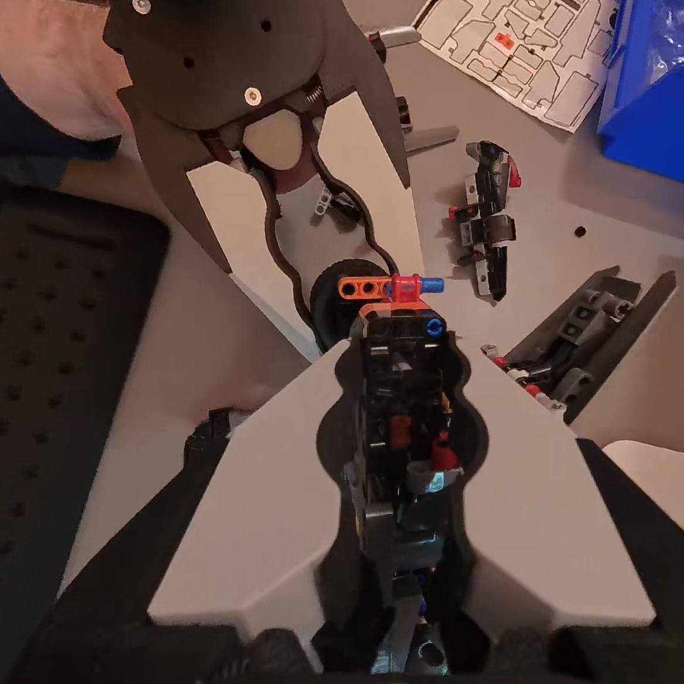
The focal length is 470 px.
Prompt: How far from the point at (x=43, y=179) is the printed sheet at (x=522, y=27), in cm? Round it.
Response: About 42cm apart.

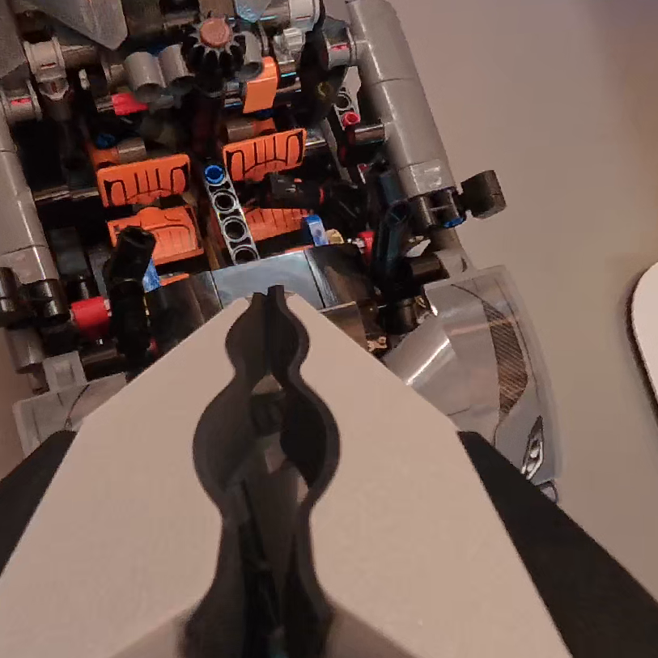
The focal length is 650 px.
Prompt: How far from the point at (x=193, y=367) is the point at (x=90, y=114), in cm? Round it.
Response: About 9cm apart.

